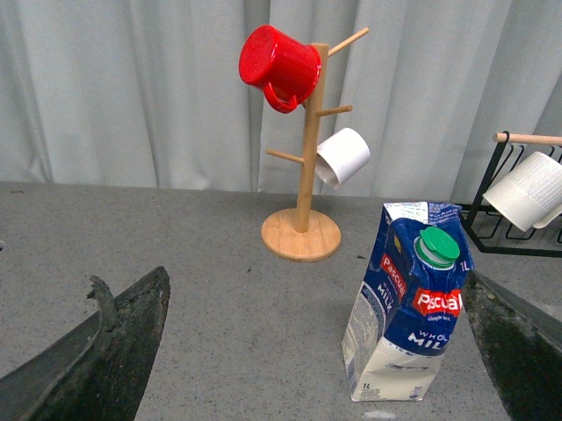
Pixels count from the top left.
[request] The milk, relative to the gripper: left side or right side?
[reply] right
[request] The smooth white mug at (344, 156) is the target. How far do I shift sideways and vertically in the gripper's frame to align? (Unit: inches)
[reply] right by 3.3, down by 4.2
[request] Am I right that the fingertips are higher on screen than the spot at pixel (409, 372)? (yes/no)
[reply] Yes.
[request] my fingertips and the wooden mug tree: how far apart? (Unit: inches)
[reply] 16.6
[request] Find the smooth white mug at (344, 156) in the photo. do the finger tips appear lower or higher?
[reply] Lower.
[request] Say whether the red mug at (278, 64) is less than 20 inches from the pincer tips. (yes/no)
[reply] Yes.
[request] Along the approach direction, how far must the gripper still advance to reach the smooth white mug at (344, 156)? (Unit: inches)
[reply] 15.5
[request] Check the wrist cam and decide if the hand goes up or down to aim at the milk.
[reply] down
